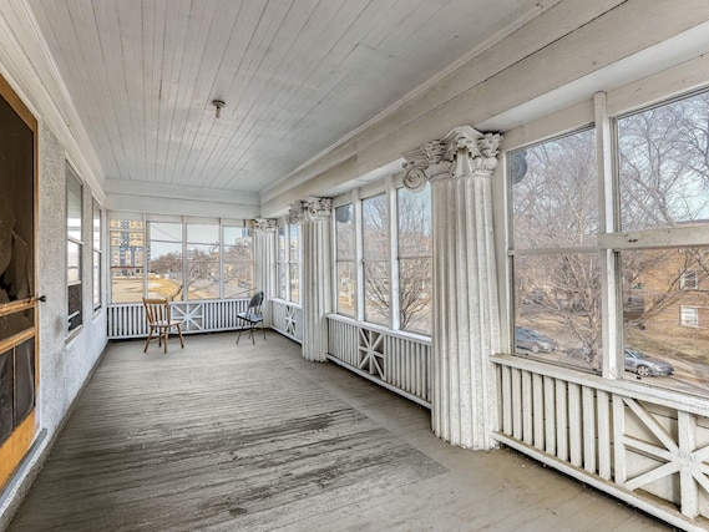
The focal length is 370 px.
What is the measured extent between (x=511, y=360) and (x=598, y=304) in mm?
663

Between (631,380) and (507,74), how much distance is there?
1984 millimetres

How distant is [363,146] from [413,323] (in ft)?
6.46

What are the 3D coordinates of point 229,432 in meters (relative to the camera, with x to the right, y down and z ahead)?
(-1.03, 1.37, 2.97)

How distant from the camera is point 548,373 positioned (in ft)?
7.95

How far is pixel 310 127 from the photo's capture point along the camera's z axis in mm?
3942

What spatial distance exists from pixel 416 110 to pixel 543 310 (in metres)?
1.90

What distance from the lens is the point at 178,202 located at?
696 centimetres

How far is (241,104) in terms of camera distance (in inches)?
131

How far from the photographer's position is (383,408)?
3.54 metres

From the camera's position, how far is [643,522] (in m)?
1.97

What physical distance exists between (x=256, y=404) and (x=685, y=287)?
133 inches

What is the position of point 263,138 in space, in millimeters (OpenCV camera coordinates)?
(-1076, -1493, 4277)

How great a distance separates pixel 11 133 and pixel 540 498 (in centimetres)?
358

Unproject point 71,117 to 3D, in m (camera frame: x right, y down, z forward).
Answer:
(-2.64, -1.38, 3.32)

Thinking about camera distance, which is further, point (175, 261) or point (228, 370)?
point (175, 261)

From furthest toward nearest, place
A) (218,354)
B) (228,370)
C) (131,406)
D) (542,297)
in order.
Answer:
(218,354)
(228,370)
(131,406)
(542,297)

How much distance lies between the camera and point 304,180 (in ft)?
18.0

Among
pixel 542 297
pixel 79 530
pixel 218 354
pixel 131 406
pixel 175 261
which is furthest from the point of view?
pixel 175 261

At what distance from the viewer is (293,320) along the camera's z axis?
264 inches

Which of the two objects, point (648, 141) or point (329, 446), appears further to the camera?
point (329, 446)

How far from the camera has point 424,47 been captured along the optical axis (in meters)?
2.50

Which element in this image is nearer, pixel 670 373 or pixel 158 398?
pixel 670 373
